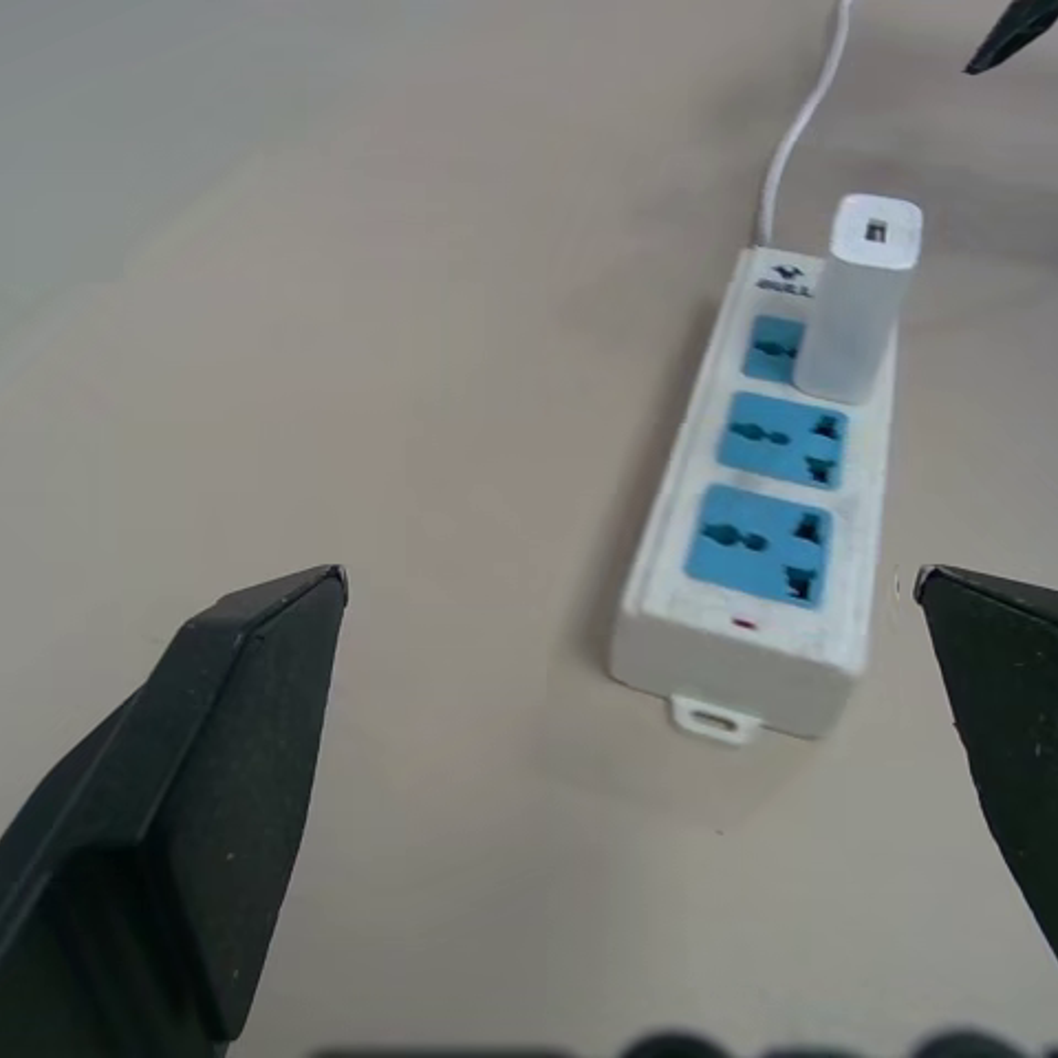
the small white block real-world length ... 6 centimeters
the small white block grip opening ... 2 centimeters
